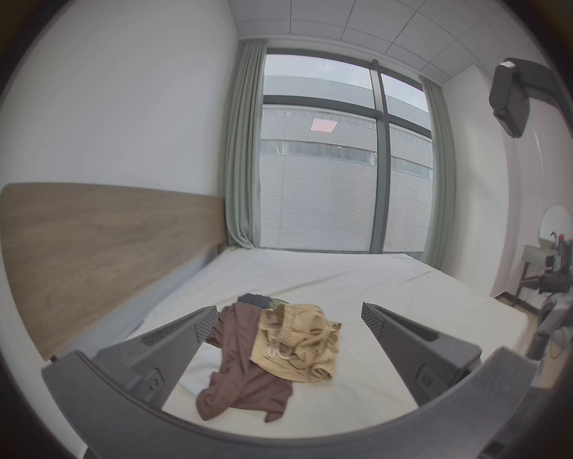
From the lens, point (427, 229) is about 153 centimetres away.
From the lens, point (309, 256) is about 135 centimetres away.
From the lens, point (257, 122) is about 125 centimetres away.
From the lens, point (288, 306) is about 42 centimetres away.
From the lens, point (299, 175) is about 150 centimetres away.
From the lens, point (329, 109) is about 143 centimetres away.
